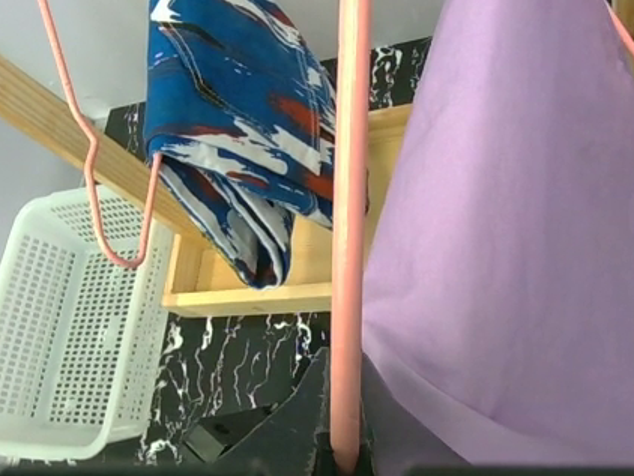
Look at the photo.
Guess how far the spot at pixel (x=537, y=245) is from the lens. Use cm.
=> 19.1
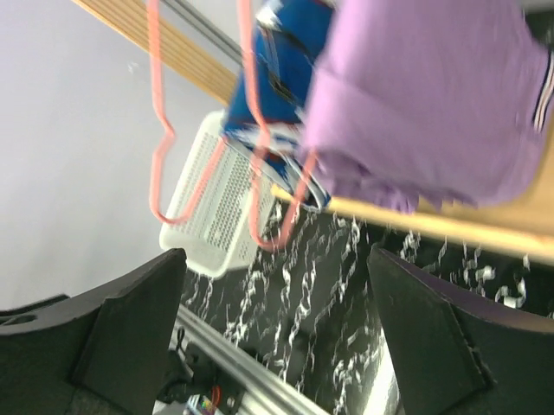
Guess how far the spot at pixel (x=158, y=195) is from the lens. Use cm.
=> 87.9
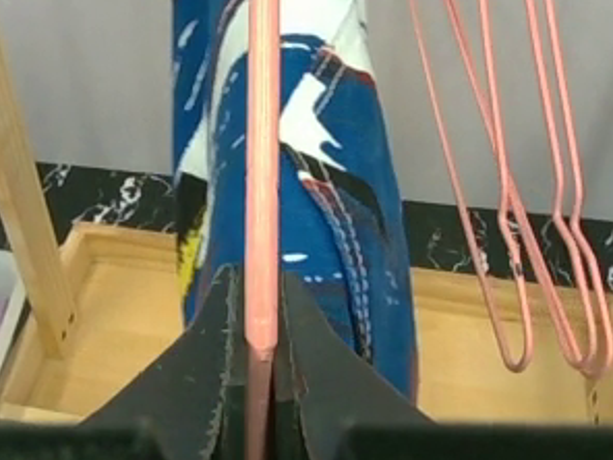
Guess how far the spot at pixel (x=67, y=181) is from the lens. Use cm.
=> 97.8
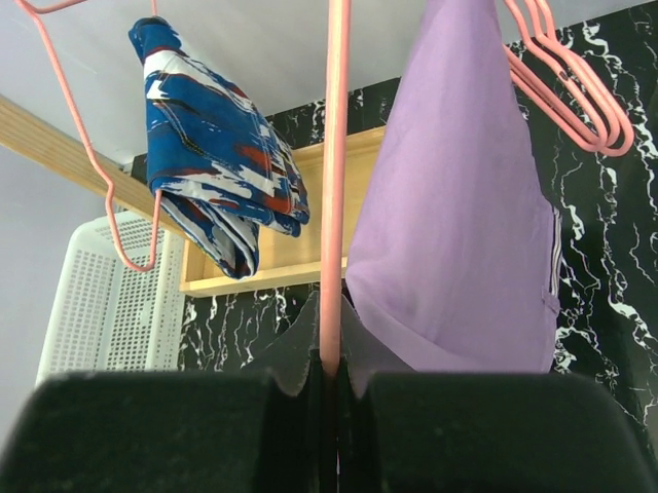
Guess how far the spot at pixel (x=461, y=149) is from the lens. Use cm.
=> 19.9
